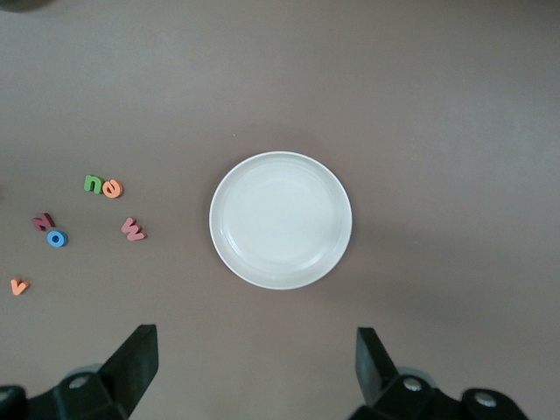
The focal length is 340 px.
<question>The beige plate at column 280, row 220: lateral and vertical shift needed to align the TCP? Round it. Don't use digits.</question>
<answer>right: one centimetre / up: one centimetre</answer>
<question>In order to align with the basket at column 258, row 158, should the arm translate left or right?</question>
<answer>no basket in view</answer>
